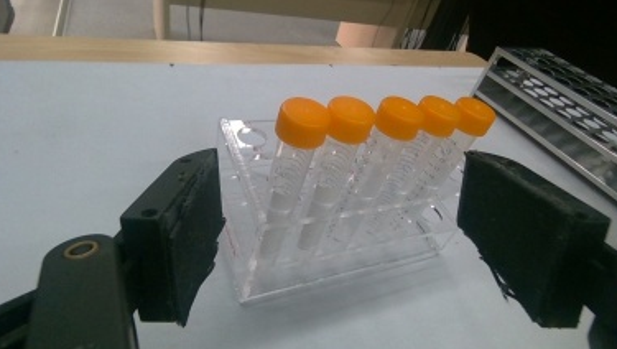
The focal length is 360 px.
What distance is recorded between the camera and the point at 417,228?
27.8 centimetres

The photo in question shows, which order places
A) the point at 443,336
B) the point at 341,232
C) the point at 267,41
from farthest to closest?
the point at 267,41
the point at 443,336
the point at 341,232

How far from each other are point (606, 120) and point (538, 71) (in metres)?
0.09

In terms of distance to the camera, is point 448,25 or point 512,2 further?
point 448,25

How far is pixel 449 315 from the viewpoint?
0.757 feet

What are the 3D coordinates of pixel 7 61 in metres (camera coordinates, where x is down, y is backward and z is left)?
(-0.101, -0.311, 0.269)

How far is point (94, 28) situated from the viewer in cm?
179.8

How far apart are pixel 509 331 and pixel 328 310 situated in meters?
0.12

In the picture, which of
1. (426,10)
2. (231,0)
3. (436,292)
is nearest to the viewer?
(436,292)

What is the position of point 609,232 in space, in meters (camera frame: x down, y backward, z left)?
(0.055, -0.340, -0.285)

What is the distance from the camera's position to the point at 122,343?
4.5 centimetres

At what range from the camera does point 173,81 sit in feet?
1.16

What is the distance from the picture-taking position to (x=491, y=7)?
1357 millimetres

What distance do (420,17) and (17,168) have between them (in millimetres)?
1885

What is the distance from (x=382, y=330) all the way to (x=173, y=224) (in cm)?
18.0

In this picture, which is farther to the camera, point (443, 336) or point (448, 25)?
point (448, 25)

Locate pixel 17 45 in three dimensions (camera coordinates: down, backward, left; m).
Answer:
(-0.138, -0.373, 0.312)

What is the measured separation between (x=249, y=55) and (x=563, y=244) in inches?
18.34

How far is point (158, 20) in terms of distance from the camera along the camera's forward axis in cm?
159.6

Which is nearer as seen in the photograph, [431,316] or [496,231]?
[496,231]

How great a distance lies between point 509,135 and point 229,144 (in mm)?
382

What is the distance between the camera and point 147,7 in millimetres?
2145

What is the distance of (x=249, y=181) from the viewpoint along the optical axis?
0.577 ft
